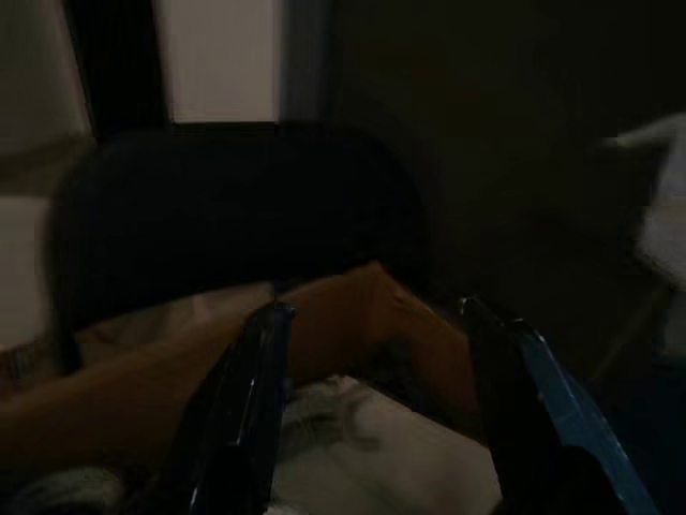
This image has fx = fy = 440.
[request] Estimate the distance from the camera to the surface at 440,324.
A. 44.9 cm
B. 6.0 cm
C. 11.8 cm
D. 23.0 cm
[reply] A. 44.9 cm
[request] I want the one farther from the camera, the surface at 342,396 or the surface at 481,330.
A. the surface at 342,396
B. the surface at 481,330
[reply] A. the surface at 342,396
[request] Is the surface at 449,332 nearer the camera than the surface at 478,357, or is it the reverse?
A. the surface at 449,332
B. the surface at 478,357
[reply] B. the surface at 478,357
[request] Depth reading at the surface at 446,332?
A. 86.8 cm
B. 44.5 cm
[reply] B. 44.5 cm
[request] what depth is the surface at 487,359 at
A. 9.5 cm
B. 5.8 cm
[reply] A. 9.5 cm
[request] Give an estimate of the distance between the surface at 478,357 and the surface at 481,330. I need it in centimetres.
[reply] 0.7 cm
